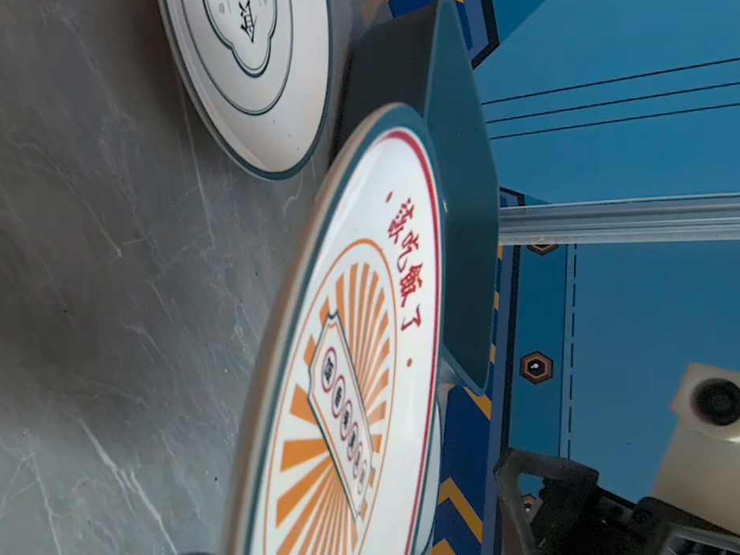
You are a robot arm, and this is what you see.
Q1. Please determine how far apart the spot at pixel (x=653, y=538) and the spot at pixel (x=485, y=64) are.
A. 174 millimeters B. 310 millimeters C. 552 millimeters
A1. C

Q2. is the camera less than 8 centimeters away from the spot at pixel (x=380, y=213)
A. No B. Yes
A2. A

